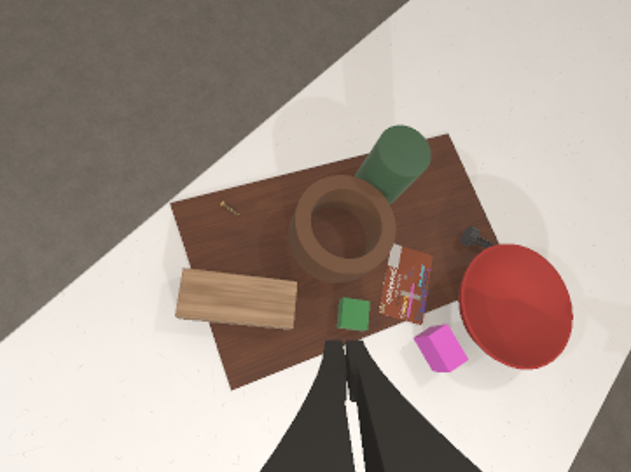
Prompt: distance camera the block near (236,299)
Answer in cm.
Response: 35.6cm.

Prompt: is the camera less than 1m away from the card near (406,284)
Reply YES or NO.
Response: YES

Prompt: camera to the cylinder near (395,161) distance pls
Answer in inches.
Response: The cylinder near (395,161) sits about 15.0in away.

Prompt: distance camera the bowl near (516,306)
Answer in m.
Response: 0.444m or so.

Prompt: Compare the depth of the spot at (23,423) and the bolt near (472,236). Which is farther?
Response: I'd go with the bolt near (472,236).

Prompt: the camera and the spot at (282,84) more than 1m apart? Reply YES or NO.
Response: YES

